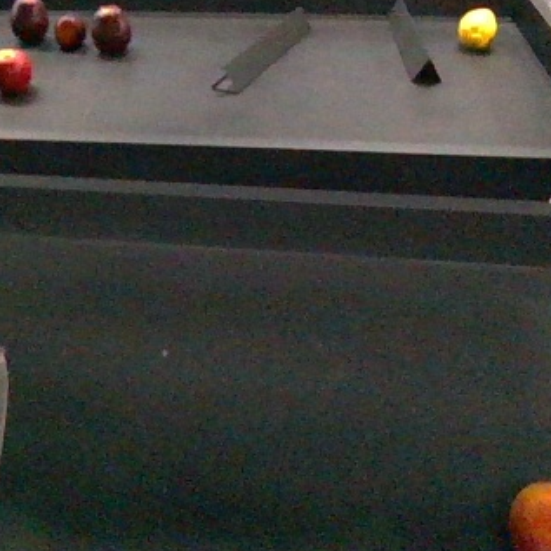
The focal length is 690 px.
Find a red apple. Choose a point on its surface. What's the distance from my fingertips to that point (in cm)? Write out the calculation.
Where the fingertips would meet: pixel (287, 374), depth: about 10.0 cm
Red apple: pixel (11, 66), depth: about 108.1 cm
Ahead = object depth - fingertip depth = 108.1 - 10.0 = 98.1 cm
Right of the fingertips: about -35.5 cm
Down from the fingertips: about -26.0 cm
Straight-line distance = sqrt(ahead^2 + right^2 + down^2) = sqrt(98.1^2 + (-35.5)^2 + (-26.0)^2) = 107.5 cm
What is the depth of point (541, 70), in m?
1.146
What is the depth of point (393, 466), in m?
0.537
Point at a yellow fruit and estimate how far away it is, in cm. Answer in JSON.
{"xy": [478, 28], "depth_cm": 120.7}
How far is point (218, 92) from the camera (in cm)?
108.9
